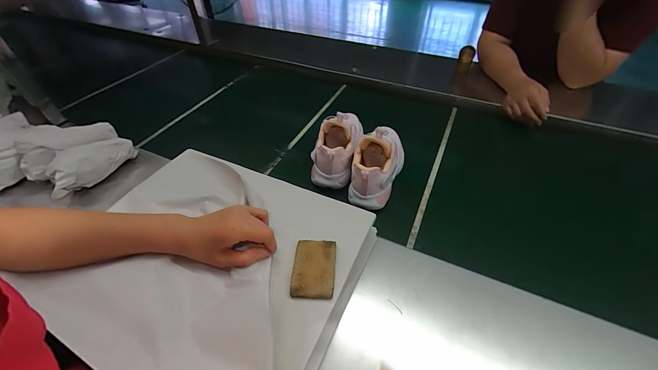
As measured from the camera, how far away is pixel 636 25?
620mm

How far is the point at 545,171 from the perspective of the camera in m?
0.756

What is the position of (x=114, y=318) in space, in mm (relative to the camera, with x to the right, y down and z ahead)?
(-223, 139, 305)

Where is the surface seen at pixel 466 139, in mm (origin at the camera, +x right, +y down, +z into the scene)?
(384, -127, 817)

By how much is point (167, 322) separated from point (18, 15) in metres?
1.750

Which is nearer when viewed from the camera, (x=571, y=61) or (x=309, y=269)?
(x=309, y=269)

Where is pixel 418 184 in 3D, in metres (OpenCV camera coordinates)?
(0.292, -0.002, 0.957)

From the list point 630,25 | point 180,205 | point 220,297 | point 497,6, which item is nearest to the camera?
point 220,297

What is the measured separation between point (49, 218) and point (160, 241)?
13.0 cm

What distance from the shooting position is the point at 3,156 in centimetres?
51.2

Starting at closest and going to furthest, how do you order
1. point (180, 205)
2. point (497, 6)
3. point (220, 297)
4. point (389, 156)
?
point (220, 297) → point (180, 205) → point (389, 156) → point (497, 6)

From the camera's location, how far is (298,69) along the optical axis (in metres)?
0.929

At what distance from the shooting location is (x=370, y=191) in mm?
499

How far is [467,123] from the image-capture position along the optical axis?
783 mm

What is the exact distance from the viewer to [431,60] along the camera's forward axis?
38.19 inches

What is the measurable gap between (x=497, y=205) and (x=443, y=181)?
0.166m

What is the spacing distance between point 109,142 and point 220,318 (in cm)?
45.1

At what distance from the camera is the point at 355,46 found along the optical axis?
1.042 metres

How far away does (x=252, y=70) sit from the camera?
969 mm

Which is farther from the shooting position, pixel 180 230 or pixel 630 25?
pixel 630 25

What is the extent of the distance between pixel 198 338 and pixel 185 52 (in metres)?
1.159

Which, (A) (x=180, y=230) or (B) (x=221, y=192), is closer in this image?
(A) (x=180, y=230)

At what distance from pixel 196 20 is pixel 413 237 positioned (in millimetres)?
1058
